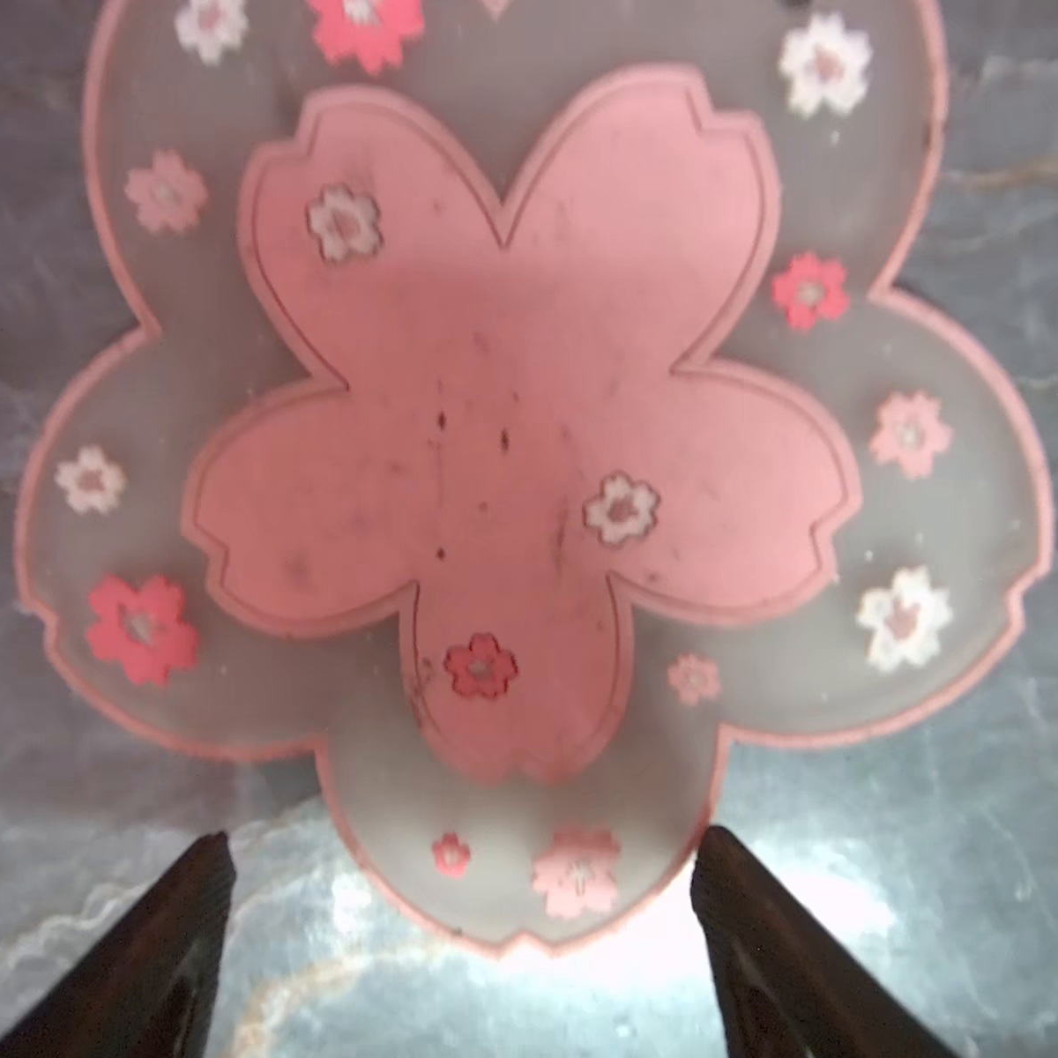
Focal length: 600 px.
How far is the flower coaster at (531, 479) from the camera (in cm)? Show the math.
Real span ≈ 15.7 cm
Opposite edges: (26, 474), (1046, 474)
Span in the image = 1046 − 26 = 1020 px
Distance from the camera = focal length × real span / span in the image = 600 × 15.7 / 1020 = 9.2 cm
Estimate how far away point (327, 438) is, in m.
0.09
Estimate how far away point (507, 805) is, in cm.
9.9
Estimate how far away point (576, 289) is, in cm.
8.8
